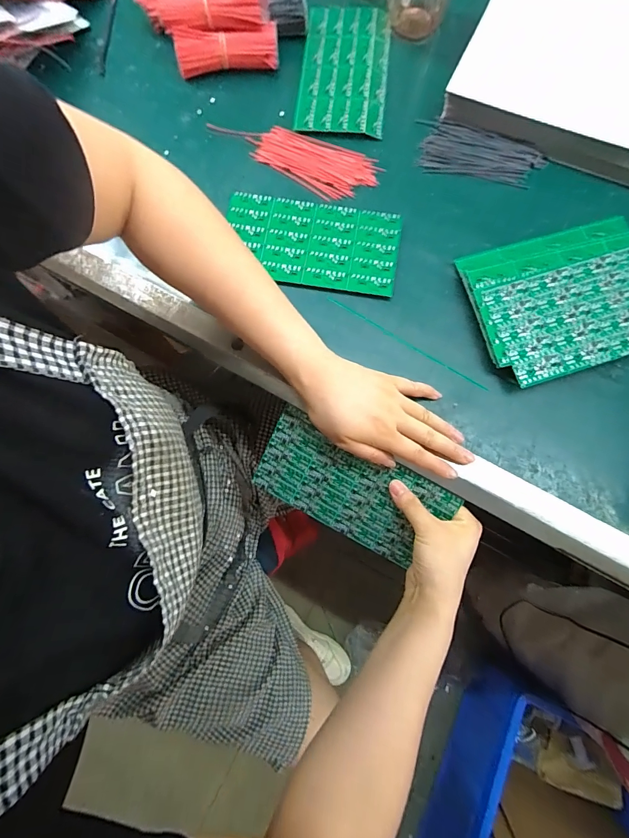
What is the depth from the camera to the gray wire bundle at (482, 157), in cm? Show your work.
Edge pixels: (420, 143), (546, 163)
Actual span across the view: about 14.5 cm
Apparent span = sqrt((546 - 420)^2 + (163 - 143)^2) = 128 px
Focal length: about 390 px
Depth = focal length * actual span / apparent span = 390 * 14.5 / 128 = 44.2 cm
